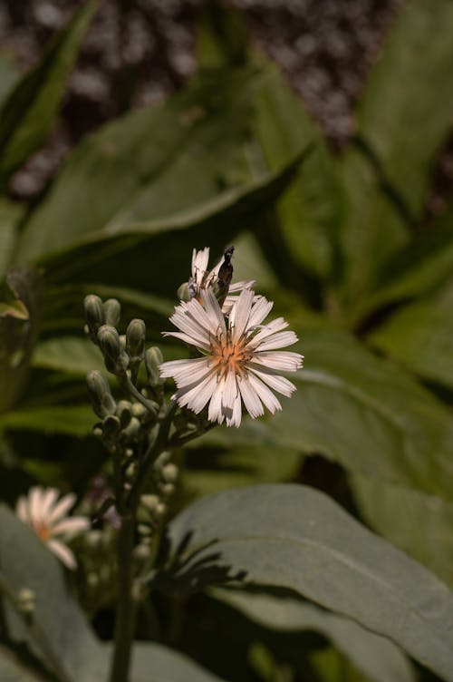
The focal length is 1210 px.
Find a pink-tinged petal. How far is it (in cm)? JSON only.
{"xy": [240, 314], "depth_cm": 21.0}
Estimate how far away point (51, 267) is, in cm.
32.0
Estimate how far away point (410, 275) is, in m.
0.419
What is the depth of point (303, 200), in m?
0.415
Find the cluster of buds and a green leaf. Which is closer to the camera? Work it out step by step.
Cluster of buds: at (156, 501), depth ≈ 23.4 cm
Green leaf: at (166, 238), depth ≈ 31.1 cm
Compare the depths: 23.4 < 31.1
Answer: cluster of buds
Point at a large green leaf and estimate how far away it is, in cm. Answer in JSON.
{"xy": [157, 170], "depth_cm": 36.9}
